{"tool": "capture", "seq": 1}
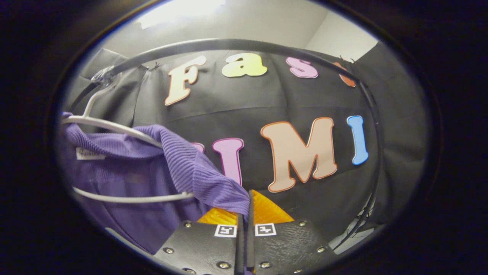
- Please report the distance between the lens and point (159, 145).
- ~0.111 meters
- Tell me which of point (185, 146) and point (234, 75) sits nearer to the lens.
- Point (185, 146)
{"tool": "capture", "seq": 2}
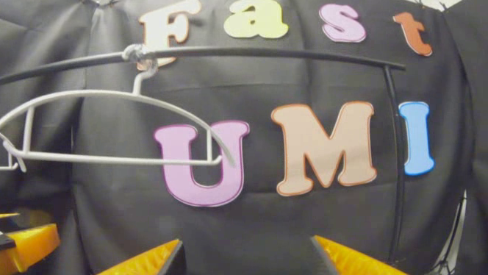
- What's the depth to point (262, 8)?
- ~0.801 meters
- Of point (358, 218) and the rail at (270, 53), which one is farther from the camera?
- Point (358, 218)
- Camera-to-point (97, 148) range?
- ~0.678 meters
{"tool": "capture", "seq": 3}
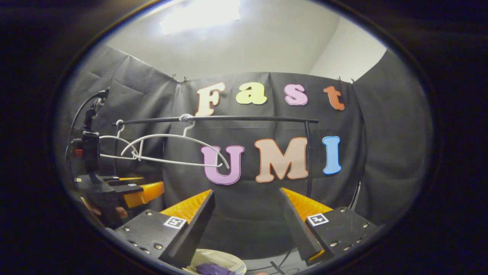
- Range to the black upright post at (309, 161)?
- ~0.412 meters
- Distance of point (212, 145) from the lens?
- ~0.800 meters
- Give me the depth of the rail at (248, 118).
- ~0.426 meters
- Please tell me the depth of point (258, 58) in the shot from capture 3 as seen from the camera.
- ~1.636 meters
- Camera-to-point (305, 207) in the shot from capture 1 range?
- ~0.411 meters
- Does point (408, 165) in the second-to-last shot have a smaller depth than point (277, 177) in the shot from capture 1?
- No
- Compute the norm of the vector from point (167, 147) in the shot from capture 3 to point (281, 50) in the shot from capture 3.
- ~2.181 meters
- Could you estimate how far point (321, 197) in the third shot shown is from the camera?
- ~0.621 meters
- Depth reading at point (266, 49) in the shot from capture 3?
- ~1.437 meters
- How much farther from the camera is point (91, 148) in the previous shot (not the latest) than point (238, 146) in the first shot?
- 0.221 meters
